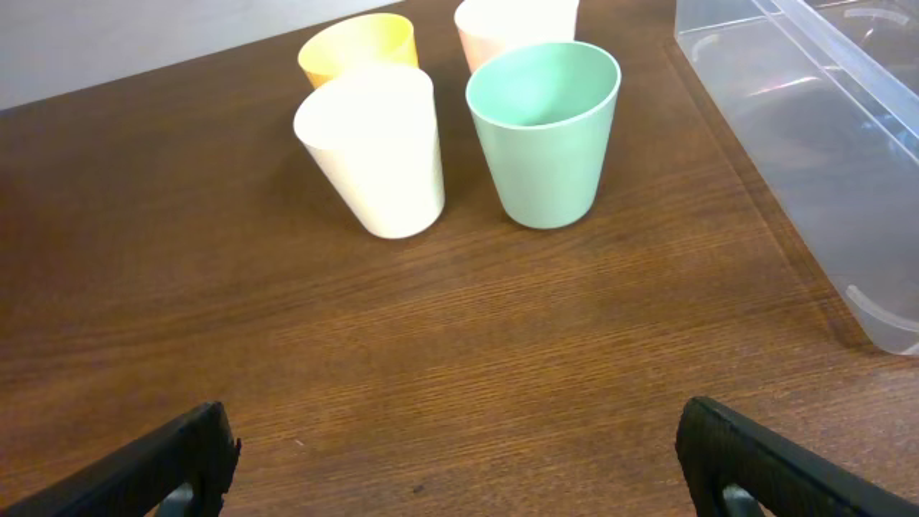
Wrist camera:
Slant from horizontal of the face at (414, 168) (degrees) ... 82°
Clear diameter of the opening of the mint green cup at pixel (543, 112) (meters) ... 0.071 m
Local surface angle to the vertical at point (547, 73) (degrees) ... 5°
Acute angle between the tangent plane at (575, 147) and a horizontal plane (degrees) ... 81°
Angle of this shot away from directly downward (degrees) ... 40°
